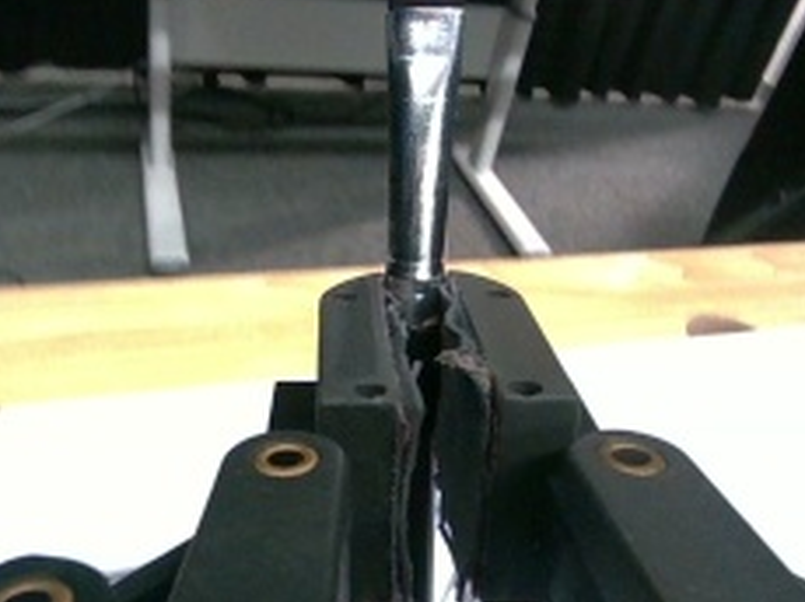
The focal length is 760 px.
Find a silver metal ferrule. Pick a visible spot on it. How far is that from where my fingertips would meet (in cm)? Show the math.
Where the fingertips would meet: at (407, 366), depth: about 11.4 cm
Silver metal ferrule: at (421, 26), depth: about 9.3 cm
Forward = object depth - fingertip depth = 9.3 - 11.4 = -2.1 cm
Right of the fingertips: about 0.0 cm
Down from the fingertips: about -4.3 cm
Straight-line distance = sqrt(forward^2 + right^2 + down^2) = sqrt((-2.1)^2 + 0.0^2 + (-4.3)^2) = 4.8 cm
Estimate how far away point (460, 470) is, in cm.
8.7
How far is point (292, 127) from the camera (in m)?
1.924
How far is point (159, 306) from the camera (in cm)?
35.3
